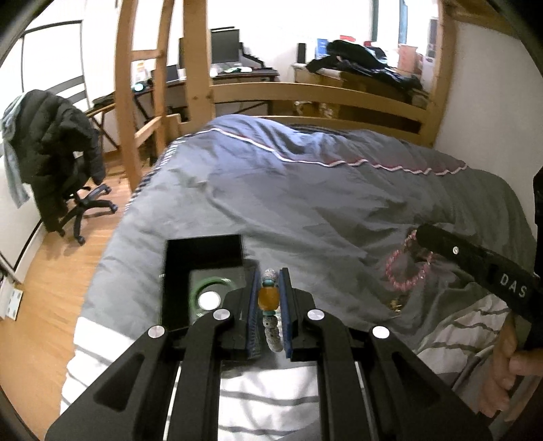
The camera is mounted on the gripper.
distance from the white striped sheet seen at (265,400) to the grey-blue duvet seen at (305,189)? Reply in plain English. As the crow flies, the white striped sheet seen at (265,400) to the grey-blue duvet seen at (305,189) is 414 millimeters.
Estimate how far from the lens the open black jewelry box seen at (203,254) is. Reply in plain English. The distance from the camera to the open black jewelry box seen at (203,254) is 322 millimeters.
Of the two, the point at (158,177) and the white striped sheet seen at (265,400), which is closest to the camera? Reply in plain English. Between the white striped sheet seen at (265,400) and the point at (158,177), the nearer to the camera turns out to be the white striped sheet seen at (265,400).
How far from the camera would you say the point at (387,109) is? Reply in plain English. In this image, the depth of the point at (387,109) is roughly 716 millimeters.
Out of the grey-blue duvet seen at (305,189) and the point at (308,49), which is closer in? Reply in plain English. Measured from the camera, the closer of the grey-blue duvet seen at (305,189) and the point at (308,49) is the grey-blue duvet seen at (305,189).
